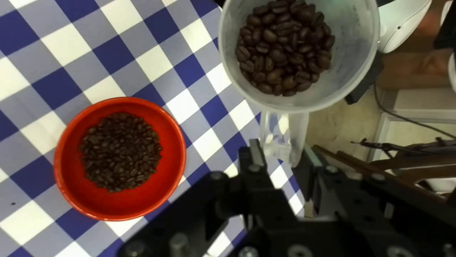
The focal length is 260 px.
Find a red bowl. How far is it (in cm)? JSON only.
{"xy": [125, 205], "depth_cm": 36.5}
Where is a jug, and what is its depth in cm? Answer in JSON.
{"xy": [352, 19], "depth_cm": 14.9}
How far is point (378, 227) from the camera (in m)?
0.084
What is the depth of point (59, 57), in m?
0.345
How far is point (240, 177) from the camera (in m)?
0.128
